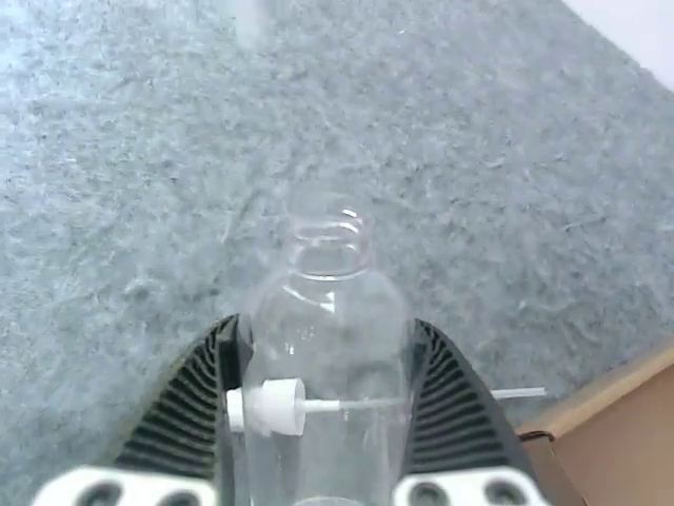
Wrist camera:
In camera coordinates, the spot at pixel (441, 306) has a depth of 10 in.
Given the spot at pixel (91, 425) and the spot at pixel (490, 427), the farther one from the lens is the spot at pixel (91, 425).
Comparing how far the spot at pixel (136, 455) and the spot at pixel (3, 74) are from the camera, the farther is the spot at pixel (3, 74).
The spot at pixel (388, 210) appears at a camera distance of 11 in.
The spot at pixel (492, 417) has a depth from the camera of 4 in.
